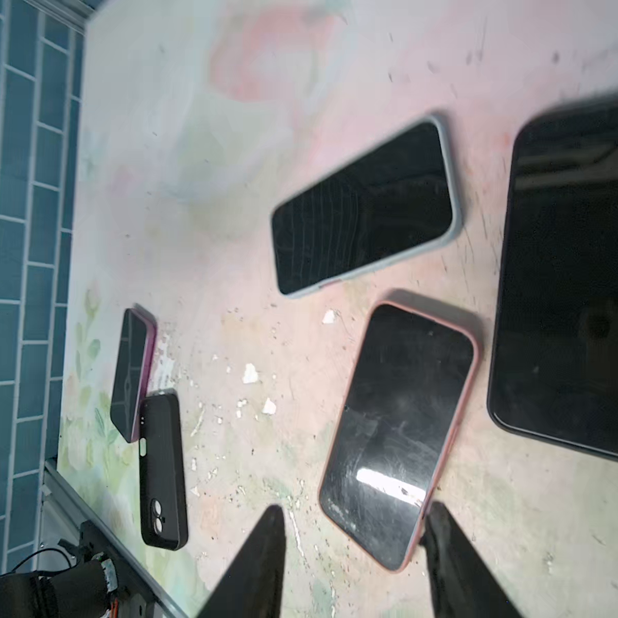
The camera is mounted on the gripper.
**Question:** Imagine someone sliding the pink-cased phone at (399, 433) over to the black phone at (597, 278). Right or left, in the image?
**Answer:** right

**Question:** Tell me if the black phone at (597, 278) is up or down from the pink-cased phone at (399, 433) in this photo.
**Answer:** up

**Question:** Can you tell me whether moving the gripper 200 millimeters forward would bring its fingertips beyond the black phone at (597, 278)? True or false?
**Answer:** true

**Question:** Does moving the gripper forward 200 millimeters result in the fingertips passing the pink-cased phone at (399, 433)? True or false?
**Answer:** true

